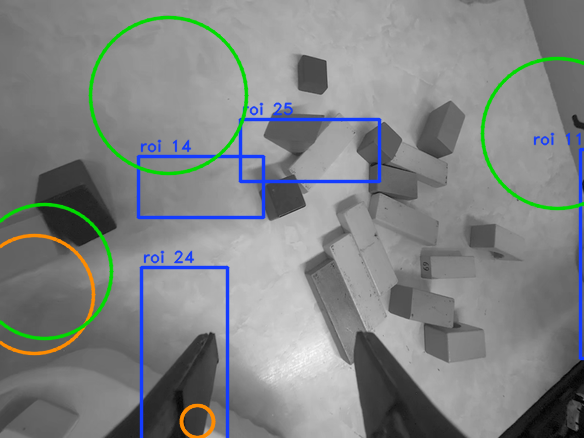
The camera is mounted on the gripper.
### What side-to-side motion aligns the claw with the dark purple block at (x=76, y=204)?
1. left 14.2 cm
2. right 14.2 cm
1

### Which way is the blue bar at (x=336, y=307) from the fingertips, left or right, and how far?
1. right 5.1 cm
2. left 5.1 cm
1

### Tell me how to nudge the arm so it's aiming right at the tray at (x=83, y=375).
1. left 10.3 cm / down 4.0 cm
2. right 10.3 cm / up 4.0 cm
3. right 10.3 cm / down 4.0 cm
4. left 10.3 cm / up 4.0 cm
1

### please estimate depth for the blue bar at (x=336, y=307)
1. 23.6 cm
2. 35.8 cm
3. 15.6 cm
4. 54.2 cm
1

